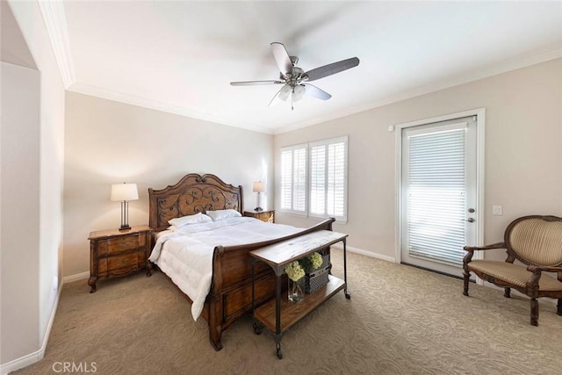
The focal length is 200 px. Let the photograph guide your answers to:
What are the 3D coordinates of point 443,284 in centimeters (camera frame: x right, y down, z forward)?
(223, 132, 278)

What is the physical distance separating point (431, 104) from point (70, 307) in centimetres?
542

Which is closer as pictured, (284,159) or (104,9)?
(104,9)

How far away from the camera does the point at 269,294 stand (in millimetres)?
2137

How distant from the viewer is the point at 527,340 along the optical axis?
1.79 metres

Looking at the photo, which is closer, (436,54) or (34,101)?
(34,101)

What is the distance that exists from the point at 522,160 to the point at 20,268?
5.10m

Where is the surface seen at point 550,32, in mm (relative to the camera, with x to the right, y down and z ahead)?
(2684, -1550, 2023)

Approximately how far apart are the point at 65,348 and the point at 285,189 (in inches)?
169

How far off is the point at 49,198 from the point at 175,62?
76.9 inches

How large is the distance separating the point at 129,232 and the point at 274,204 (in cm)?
336

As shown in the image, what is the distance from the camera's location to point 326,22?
1.86 metres

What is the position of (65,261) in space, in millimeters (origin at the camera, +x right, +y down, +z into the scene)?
(-3026, 1035, 2848)

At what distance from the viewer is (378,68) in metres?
2.65

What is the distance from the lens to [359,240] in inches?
156

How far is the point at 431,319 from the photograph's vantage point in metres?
2.08

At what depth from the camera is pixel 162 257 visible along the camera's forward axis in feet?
9.03

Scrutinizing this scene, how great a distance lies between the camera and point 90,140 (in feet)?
9.84

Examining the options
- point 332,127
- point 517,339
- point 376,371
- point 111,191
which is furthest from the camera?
point 332,127

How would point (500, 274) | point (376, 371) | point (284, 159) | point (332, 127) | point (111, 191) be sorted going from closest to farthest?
point (376, 371) < point (500, 274) < point (111, 191) < point (332, 127) < point (284, 159)

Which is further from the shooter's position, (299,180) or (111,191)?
(299,180)

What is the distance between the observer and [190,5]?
1.69 m

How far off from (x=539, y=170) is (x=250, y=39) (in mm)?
3596
